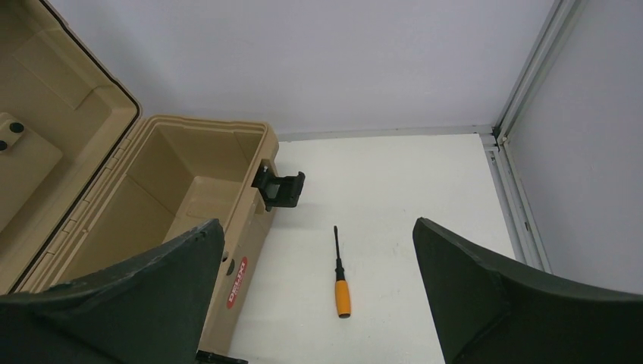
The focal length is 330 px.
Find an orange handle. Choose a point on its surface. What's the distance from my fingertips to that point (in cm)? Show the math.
Where the fingertips would meet: at (322, 222), depth ≈ 14.9 cm
Orange handle: at (342, 296), depth ≈ 50.7 cm
Ahead = object depth - fingertip depth = 50.7 - 14.9 = 35.8 cm
Right of the fingertips ≈ 2.7 cm
Down from the fingertips ≈ 15.8 cm
Total distance = √(ahead² + right² + down²) = √(35.8² + 2.7² + 15.8²) = 39.2 cm
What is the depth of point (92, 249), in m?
0.456
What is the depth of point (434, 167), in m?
0.642
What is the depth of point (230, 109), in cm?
68.6
